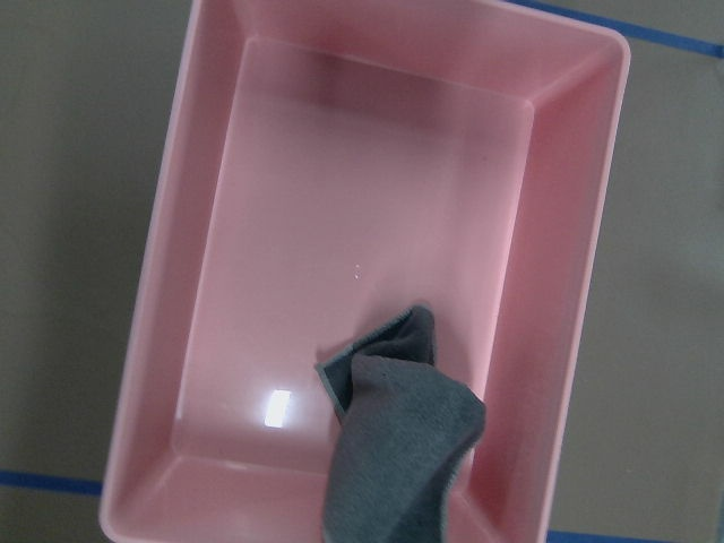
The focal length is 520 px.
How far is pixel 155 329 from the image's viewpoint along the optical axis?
0.300 meters

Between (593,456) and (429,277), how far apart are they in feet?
0.625

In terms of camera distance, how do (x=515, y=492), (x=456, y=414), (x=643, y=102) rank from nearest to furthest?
(x=456, y=414), (x=515, y=492), (x=643, y=102)

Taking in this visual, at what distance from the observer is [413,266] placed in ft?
1.282

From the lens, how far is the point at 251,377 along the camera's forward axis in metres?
0.379

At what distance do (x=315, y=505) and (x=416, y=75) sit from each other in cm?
31.3

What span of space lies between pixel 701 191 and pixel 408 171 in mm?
235

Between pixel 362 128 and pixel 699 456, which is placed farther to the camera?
pixel 699 456

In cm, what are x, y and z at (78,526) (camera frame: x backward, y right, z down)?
(-36.9, -20.2, 18.2)

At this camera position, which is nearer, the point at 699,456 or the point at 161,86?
the point at 161,86

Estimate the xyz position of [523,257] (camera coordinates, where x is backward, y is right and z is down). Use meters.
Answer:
(-0.377, 0.115, -0.009)

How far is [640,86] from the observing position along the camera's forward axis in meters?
0.407

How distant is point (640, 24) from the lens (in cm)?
40.6

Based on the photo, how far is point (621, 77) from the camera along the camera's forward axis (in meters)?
0.298

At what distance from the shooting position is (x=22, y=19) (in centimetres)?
36.1

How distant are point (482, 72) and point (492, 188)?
0.273 ft

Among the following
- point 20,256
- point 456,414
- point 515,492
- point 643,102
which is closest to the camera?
point 456,414

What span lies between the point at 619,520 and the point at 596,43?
352 mm

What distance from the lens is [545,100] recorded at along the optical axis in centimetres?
38.4

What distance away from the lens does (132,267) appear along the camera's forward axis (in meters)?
0.372

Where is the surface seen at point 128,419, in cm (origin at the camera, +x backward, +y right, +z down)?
(-28.0, -12.6, 8.0)

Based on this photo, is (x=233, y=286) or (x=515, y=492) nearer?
(x=515, y=492)

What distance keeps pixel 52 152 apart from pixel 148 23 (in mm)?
113
